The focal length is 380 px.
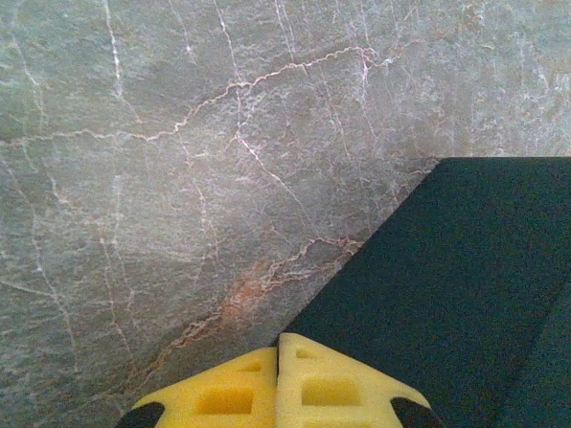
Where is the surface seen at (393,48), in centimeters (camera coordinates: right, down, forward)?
(3.8, -5.8, 13.3)

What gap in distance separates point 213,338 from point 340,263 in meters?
0.050

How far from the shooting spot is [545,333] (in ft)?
0.255

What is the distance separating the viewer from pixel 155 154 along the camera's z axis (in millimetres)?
85

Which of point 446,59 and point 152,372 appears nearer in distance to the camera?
point 152,372

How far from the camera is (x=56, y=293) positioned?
7.5cm

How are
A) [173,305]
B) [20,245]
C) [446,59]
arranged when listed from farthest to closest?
[446,59] > [173,305] > [20,245]

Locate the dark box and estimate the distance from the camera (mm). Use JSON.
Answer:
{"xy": [469, 264], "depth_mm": 102}

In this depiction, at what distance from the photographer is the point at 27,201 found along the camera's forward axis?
70 mm

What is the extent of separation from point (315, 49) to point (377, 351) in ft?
0.280

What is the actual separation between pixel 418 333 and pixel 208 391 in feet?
0.168

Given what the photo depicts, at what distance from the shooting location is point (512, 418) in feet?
0.221

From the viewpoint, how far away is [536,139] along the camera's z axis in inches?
8.79

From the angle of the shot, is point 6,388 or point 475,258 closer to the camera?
point 6,388

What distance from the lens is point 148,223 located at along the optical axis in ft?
0.281

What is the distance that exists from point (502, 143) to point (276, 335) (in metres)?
0.159

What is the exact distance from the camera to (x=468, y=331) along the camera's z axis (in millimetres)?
85

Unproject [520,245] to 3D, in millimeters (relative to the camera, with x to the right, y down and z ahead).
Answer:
(61, 8, 99)
